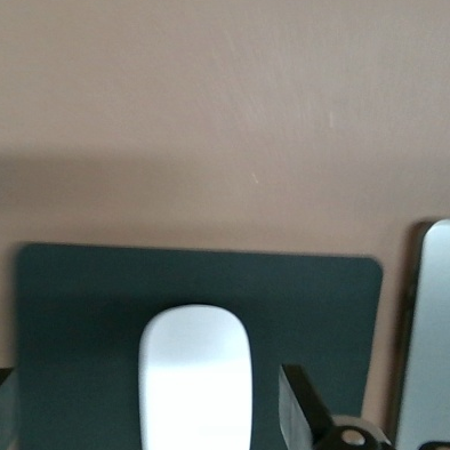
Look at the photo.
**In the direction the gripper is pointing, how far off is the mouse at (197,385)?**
7.8 cm.

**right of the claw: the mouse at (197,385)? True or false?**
True.

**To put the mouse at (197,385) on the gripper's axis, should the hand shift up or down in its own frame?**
Down.

